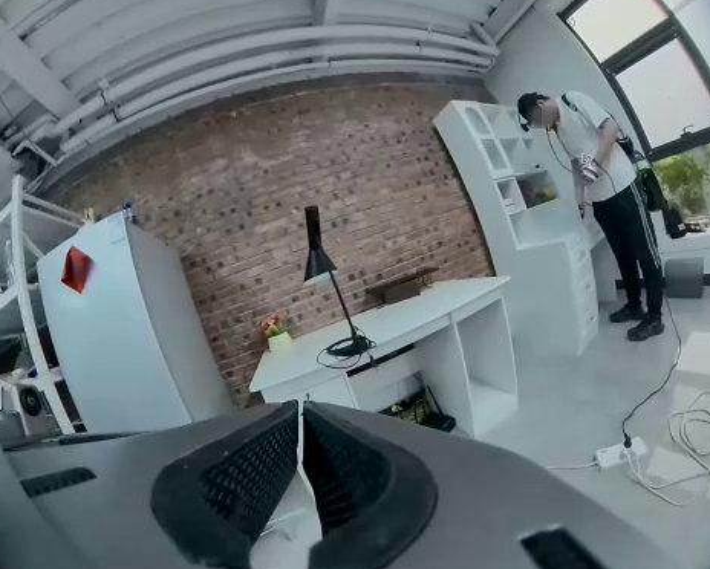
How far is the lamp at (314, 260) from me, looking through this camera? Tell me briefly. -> Maybe 79.8 centimeters.
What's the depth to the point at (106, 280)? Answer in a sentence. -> It's roughly 52.6 centimeters from the lens.
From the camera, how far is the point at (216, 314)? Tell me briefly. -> Close to 118.5 centimeters.
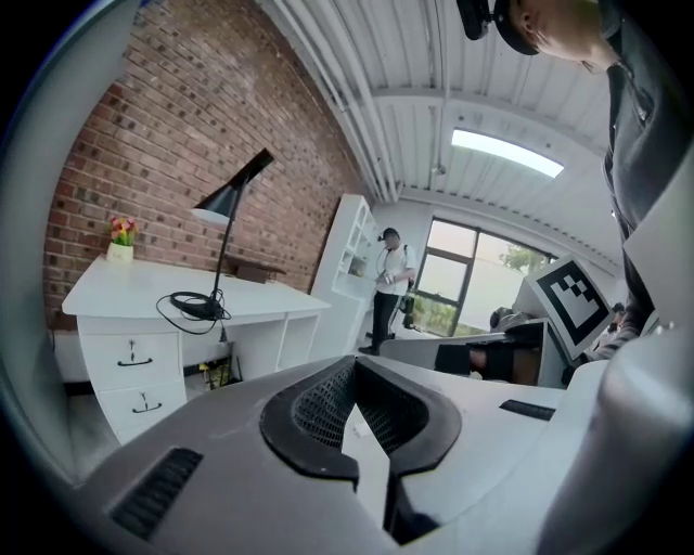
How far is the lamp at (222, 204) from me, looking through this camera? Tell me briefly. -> Maybe 37.4 centimeters.
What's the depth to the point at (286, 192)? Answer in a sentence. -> It's roughly 121.2 centimeters from the lens.
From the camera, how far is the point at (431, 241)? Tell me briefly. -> Close to 286.7 centimeters.
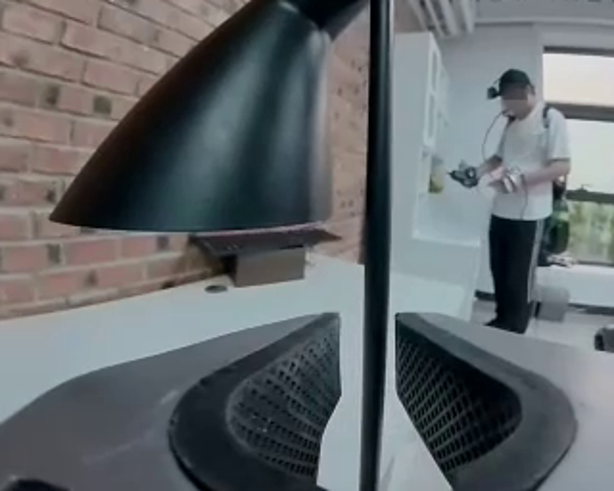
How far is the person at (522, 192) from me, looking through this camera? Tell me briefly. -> Maybe 133.0 centimeters.
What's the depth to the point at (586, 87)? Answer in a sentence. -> It's roughly 165.7 centimeters from the lens.
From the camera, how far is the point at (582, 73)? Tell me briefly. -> Close to 163.9 centimeters.
